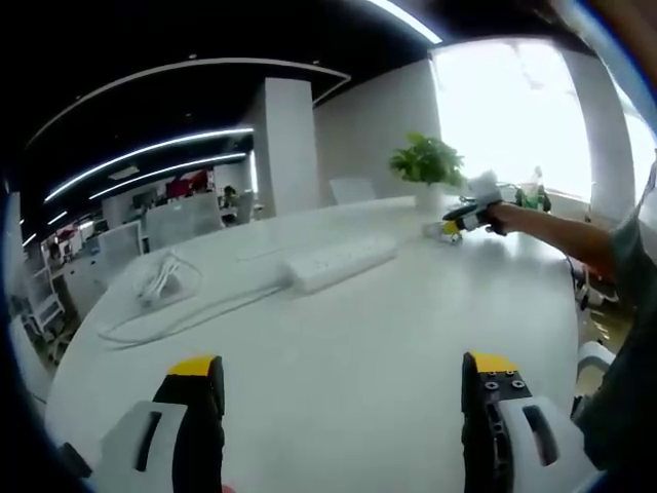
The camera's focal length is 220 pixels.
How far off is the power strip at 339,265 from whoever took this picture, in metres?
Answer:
0.305
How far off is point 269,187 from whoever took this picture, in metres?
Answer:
2.633
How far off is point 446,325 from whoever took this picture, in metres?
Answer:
0.185
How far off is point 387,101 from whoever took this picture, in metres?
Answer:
2.243
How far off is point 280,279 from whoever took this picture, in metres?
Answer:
0.298
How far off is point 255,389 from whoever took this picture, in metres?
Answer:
0.130
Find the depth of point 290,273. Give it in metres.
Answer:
0.299
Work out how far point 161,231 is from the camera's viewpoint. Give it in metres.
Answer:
0.908
